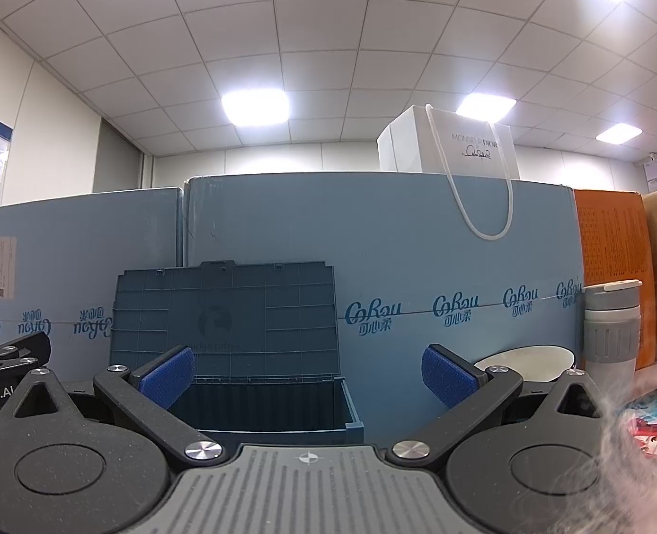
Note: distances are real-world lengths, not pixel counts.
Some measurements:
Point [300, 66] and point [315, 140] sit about 1.51 metres from each other.
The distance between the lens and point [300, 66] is 2.47 metres.
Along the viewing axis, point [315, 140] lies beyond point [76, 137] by 1.62 metres.
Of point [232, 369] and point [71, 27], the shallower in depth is point [232, 369].
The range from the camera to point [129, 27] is 1.64 metres.
